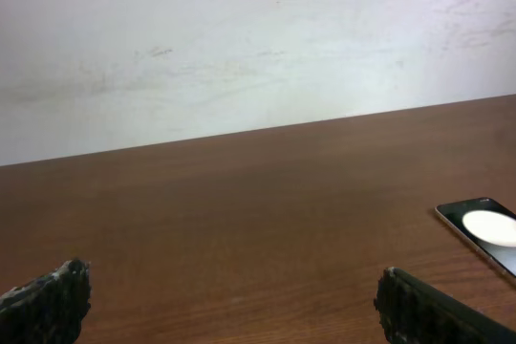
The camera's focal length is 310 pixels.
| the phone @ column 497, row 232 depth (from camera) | 32.5 cm |
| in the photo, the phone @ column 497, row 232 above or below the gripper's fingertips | above |
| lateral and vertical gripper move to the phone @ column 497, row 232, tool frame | 27.4 cm right, 12.8 cm down |
